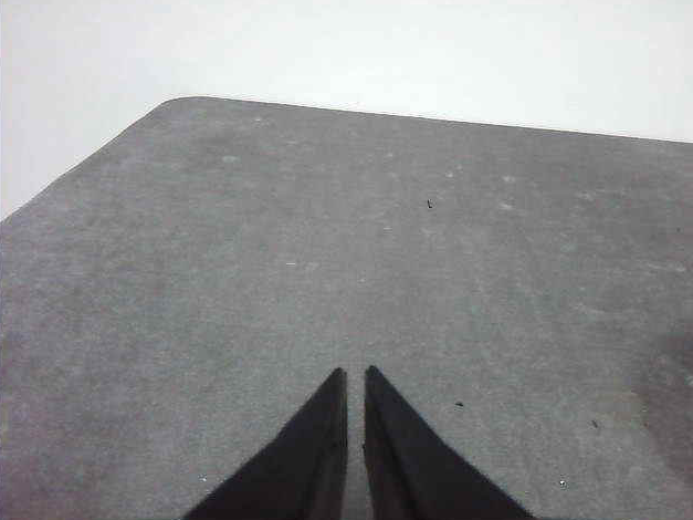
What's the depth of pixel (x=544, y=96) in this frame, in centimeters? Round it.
approximately 69 cm
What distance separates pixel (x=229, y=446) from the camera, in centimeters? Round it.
approximately 24 cm
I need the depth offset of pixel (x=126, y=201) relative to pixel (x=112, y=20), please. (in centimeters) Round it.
approximately -22 cm
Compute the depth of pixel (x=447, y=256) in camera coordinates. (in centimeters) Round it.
approximately 40 cm
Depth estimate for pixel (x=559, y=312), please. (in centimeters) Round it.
approximately 35 cm
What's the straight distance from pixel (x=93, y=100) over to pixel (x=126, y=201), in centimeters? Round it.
approximately 36 cm
